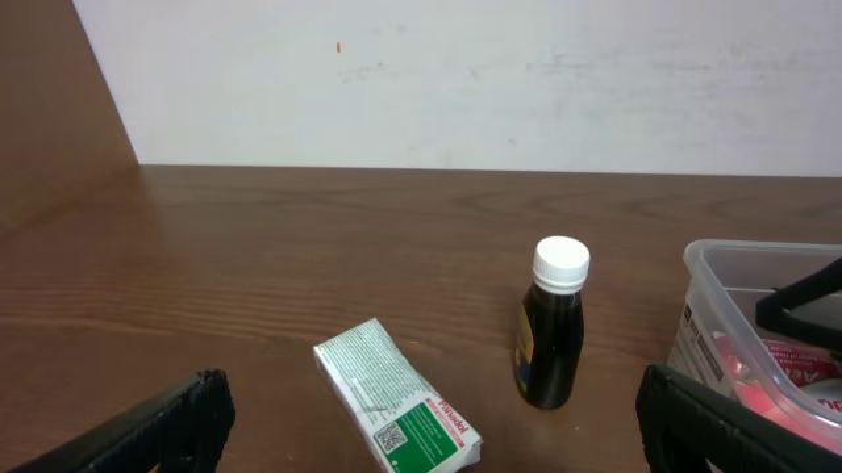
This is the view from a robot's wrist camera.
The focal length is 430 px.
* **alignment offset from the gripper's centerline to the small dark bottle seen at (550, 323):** 72 mm to the right / 79 mm down
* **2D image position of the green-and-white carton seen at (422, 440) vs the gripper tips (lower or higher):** lower
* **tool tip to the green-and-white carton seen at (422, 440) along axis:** 86 mm
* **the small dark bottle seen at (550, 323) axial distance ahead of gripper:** 126 mm
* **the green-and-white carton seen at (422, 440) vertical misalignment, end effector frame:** 126 mm down
